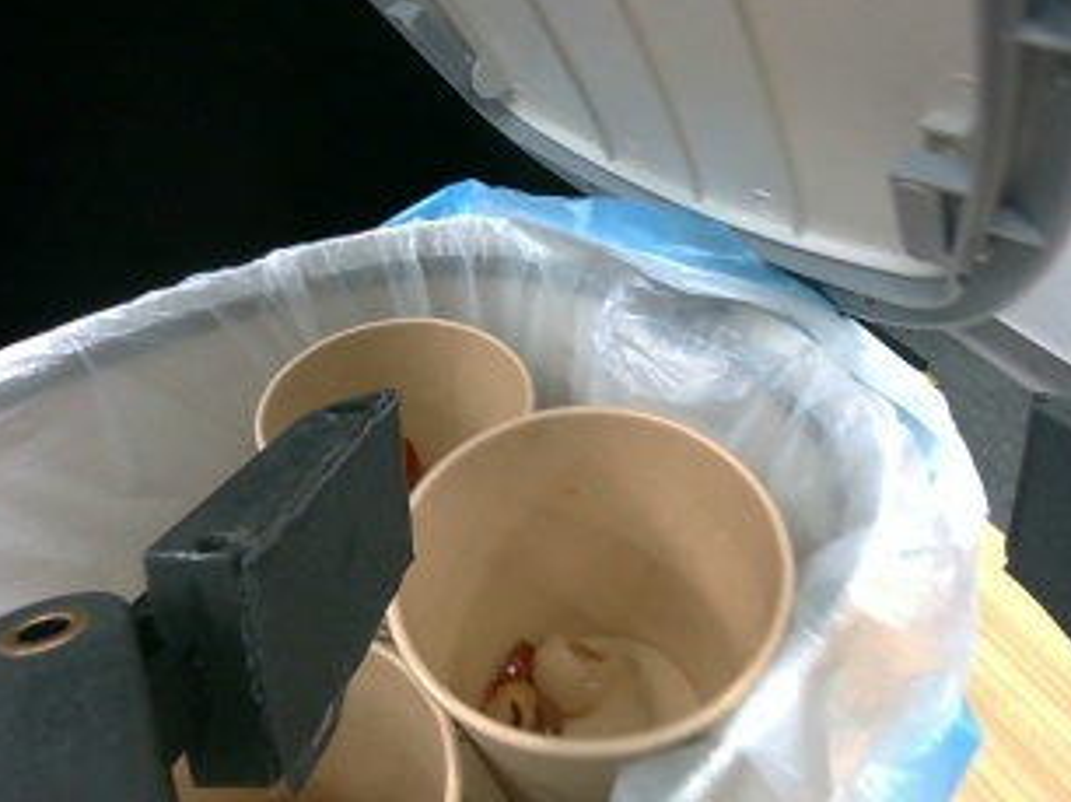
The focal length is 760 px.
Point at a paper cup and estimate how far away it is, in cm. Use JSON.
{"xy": [456, 372], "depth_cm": 24.0}
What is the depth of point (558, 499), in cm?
17.6
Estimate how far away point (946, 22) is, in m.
0.105
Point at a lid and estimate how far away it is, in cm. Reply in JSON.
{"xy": [852, 103], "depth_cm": 13.2}
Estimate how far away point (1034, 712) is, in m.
0.372
